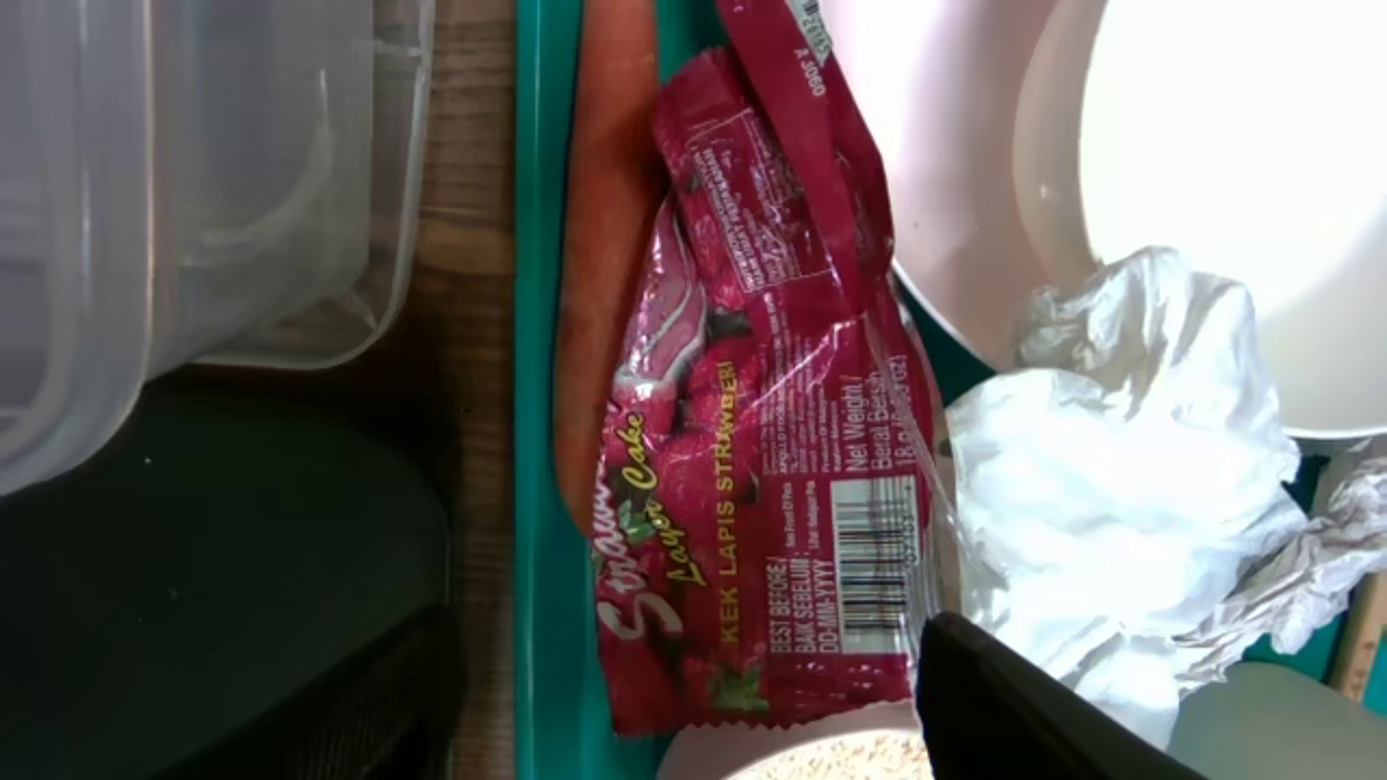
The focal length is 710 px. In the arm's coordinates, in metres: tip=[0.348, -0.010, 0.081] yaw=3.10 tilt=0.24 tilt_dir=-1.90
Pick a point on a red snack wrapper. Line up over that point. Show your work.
Red snack wrapper: pixel (746, 434)
Spot straight below the gripper: (673, 507)
Gap right in the image ≈ 0.015 m
Gap up in the image ≈ 0.013 m
Image right, in the arm's axes = (cos(yaw), sin(yaw)) = (cos(3.10), sin(3.10)) = (-0.999, 0.042)
Image up, in the arm's axes = (-sin(yaw), cos(yaw)) = (-0.042, -0.999)
Move = gap right × image right + gap up × image up = 0.015 × (-0.999, 0.042) + 0.013 × (-0.042, -0.999) = (-0.016, -0.012) m
New position = tip + move = (0.348, -0.010) + (-0.016, -0.012) = (0.332, -0.022) m
Distance to move = √((-0.016)² + (-0.012)²) = 0.02000 m
Lined up already (within 0.02 m)? 0.02000 ≥ 0.02, so no
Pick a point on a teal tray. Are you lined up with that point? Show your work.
Teal tray: pixel (538, 326)
Spot straight below the gripper: (673, 507)
Gap right in the image ≈ -0.029 m
Gap up in the image ≈ 0.033 m
Image right, in the arm's axes = (cos(yaw), sin(yaw)) = (cos(3.10), sin(3.10)) = (-0.999, 0.042)
Image up, in the arm's axes = (-sin(yaw), cos(yaw)) = (-0.042, -0.999)
Move = gap right × image right + gap up × image up = -0.029 × (-0.999, 0.042) + 0.033 × (-0.042, -0.999) = (0.028, -0.034) m
New position = tip + move = (0.348, -0.010) + (0.028, -0.034) = (0.376, -0.044) m
Distance to move = √(0.028² + (-0.034)²) = 0.044 m
Lined up (within 0.02 m)? 0.044 ≥ 0.02, so no
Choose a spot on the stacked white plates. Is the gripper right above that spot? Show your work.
Stacked white plates: pixel (1236, 150)
Spot straight below the gripper: (673, 507)
Gap right in the image ≈ 0.133 m
Gap up in the image ≈ 0.075 m
Image right, in the arm's axes = (cos(yaw), sin(yaw)) = (cos(3.10), sin(3.10)) = (-0.999, 0.042)
Image up, in the arm's axes = (-sin(yaw), cos(yaw)) = (-0.042, -0.999)
Move = gap right × image right + gap up × image up = 0.133 × (-0.999, 0.042) + 0.075 × (-0.042, -0.999) = (-0.136, -0.069) m
New position = tip + move = (0.348, -0.010) + (-0.136, -0.069) = (0.212, -0.079) m
Distance to move = √((-0.136)² + (-0.069)²) = 0.153 m
Lined up (within 0.02 m)? 0.153 ≥ 0.02, so no
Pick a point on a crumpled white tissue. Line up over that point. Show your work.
Crumpled white tissue: pixel (1086, 499)
Spot straight below the gripper: (673, 507)
Gap right in the image ≈ 0.075 m
Gap up in the image ≈ 0.007 m
Image right, in the arm's axes = (cos(yaw), sin(yaw)) = (cos(3.10), sin(3.10)) = (-0.999, 0.042)
Image up, in the arm's axes = (-sin(yaw), cos(yaw)) = (-0.042, -0.999)
Move = gap right × image right + gap up × image up = 0.075 × (-0.999, 0.042) + 0.007 × (-0.042, -0.999) = (-0.075, -0.004) m
New position = tip + move = (0.348, -0.010) + (-0.075, -0.004) = (0.273, -0.014) m
Distance to move = √((-0.075)² + (-0.004)²) = 0.075 m
Lined up already (within 0.02 m)? 0.075 ≥ 0.02, so no
